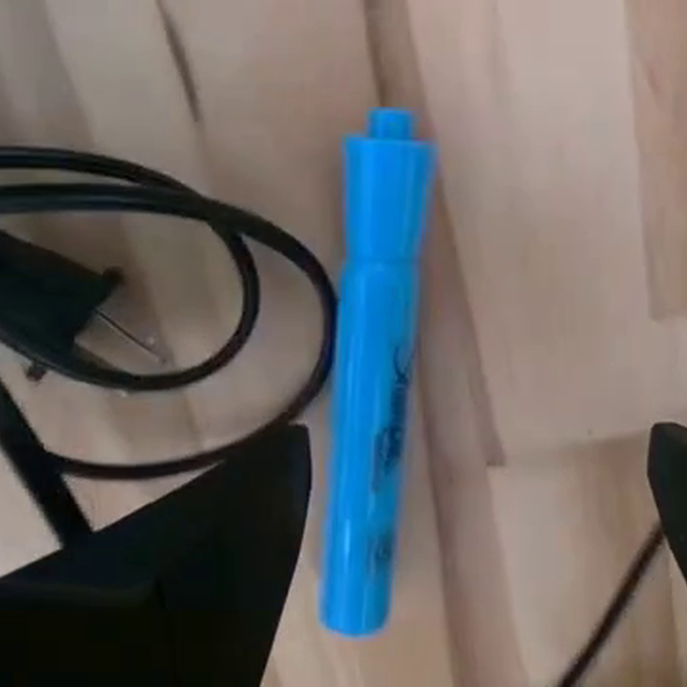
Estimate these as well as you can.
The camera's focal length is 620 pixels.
[request] If the plug slid straight away from the gripper, which way would it move across this image, left or right?
[reply] left
[request] If you stood in front of the camera looking at it, would the plug be on your right?
[reply] yes
